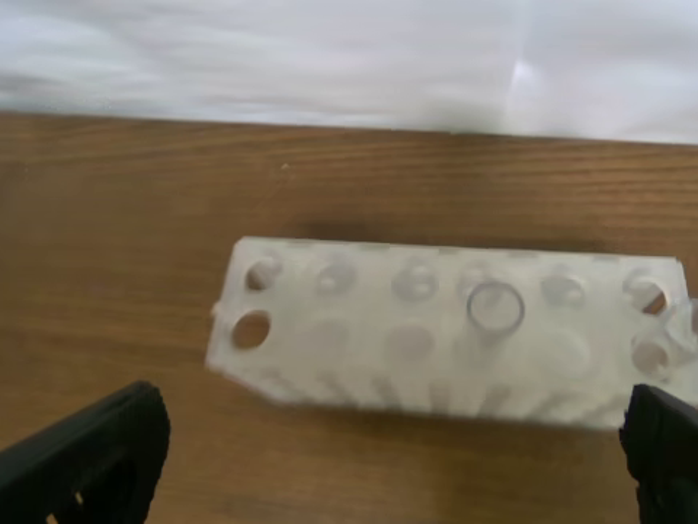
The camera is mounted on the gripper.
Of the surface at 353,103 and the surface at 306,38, the surface at 306,38 is higher.
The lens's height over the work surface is 0.264 metres.
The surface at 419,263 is 0.088 metres above the work surface.
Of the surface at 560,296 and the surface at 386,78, the surface at 386,78 is lower.
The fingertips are 0.164 metres off the work surface.
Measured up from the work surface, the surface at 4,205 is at 0.000 metres.
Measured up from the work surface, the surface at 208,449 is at 0.000 metres.
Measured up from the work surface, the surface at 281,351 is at 0.082 metres.
